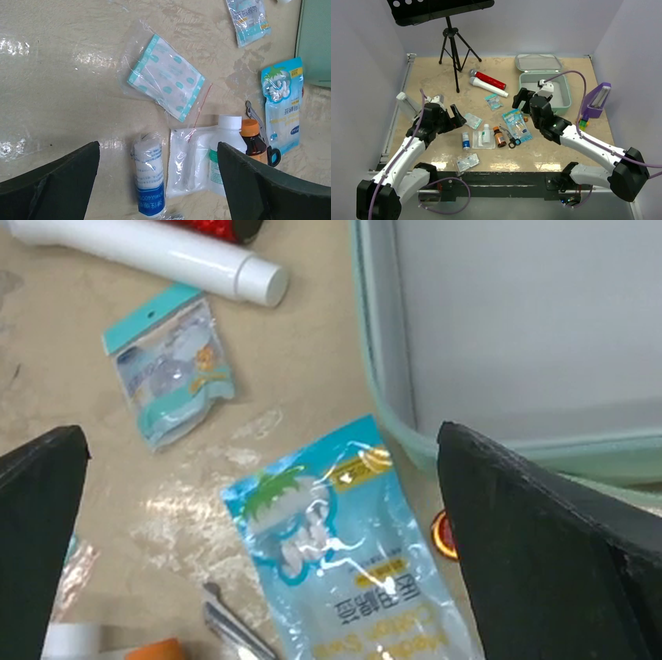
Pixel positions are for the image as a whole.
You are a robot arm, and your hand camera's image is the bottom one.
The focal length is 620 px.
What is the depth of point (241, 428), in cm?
35.6
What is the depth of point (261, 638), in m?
0.316
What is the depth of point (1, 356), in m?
0.445
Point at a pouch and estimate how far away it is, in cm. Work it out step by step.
Location: (361, 582)
Edge pixels: (281, 643), (438, 571)
Size in the image = √((438 - 281)² + (643 - 571)²) = 173 px
Physical size ≈ 8.5 cm
Distance = focal length × physical size / size in the image = 620 × 8.5 / 173 = 30.5 cm
